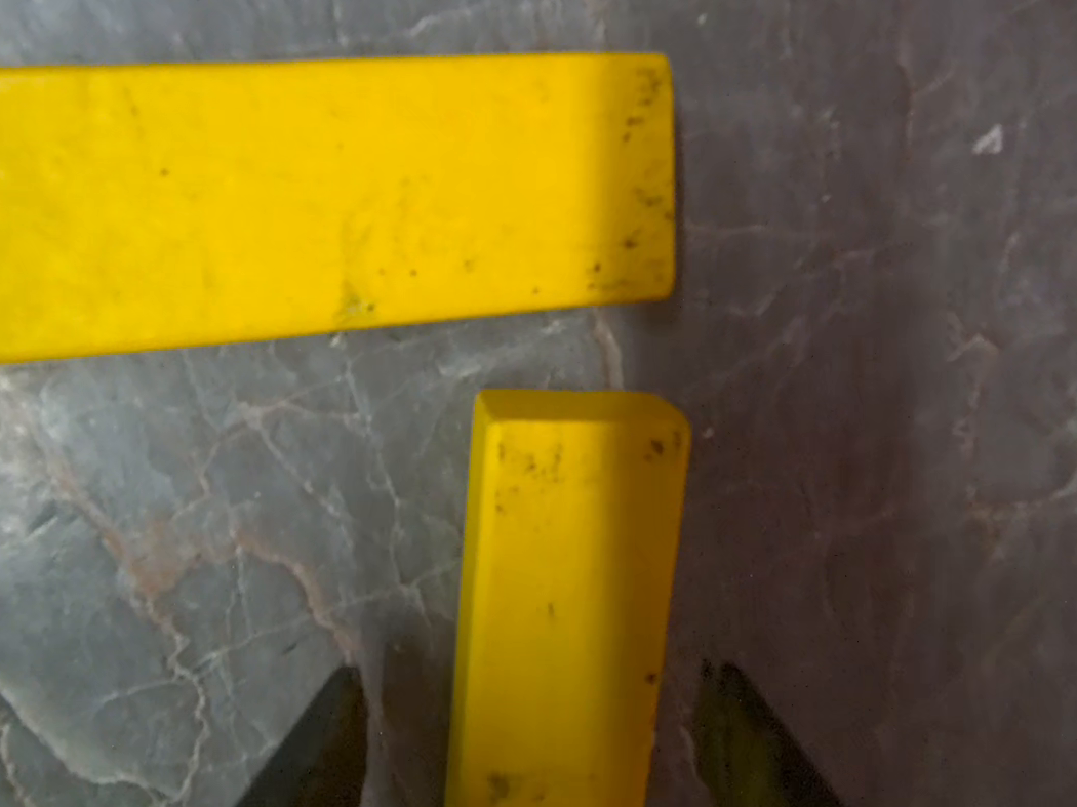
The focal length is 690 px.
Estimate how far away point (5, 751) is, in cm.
9.7
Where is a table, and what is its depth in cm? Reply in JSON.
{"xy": [1046, 353], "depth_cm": 13.1}
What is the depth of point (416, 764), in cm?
11.3
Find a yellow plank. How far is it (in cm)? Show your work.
Pixel: (564, 619)
Edges: (456, 662), (662, 679)
Apparent span = √((662 − 456)² + (679 − 662)²) = 207 px
True span ≈ 2.7 cm
Distance from the camera = focal length × true span / apparent span = 690 × 2.7 / 207 = 9.0 cm
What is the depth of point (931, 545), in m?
0.133
